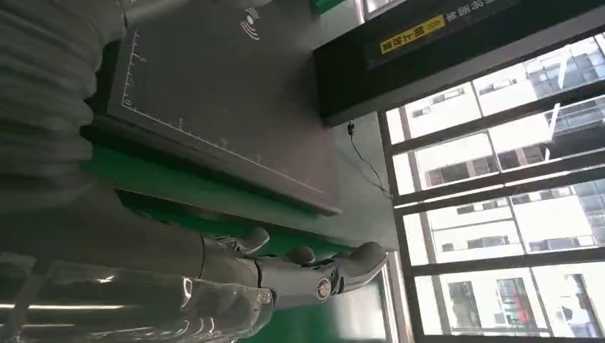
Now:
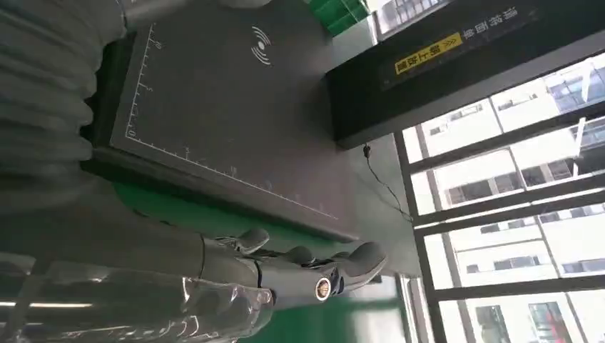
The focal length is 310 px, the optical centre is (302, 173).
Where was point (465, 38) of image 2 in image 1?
[448, 20]
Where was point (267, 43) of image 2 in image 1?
[255, 17]
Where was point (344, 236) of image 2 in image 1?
[327, 209]
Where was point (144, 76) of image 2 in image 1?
[137, 47]
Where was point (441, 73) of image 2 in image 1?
[425, 55]
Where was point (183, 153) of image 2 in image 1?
[177, 124]
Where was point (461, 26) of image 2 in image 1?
[445, 9]
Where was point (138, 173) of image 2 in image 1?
[134, 141]
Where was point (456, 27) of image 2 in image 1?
[440, 9]
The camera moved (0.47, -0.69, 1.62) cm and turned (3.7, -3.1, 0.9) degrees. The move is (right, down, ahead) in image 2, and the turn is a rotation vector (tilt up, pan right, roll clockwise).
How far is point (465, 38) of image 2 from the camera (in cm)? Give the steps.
In image 1: (448, 20)
Lens distortion: small
Corrected for the turn = (448, 20) rotated by (-3.7, 3.1, -0.9) degrees = (462, 38)
Shift in x = 462 - 465 = -3 px, too small to triangulate
Estimated depth: about 40.2 cm
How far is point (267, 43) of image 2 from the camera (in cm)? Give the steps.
In image 1: (255, 17)
Lens distortion: small
Corrected for the turn = (255, 17) rotated by (-3.7, 3.1, -0.9) degrees = (271, 43)
Shift in x = 271 - 267 = 4 px, too small to triangulate
Estimated depth: about 42.4 cm
